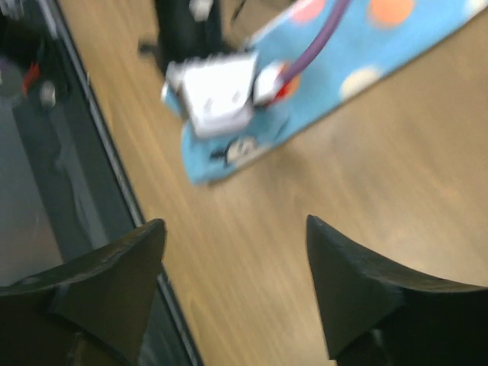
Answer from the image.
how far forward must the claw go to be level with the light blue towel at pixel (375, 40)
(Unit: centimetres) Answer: 23.4 centimetres
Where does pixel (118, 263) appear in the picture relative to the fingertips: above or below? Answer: below
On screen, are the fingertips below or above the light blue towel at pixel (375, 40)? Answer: below
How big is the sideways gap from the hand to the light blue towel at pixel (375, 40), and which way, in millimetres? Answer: right by 142 millimetres
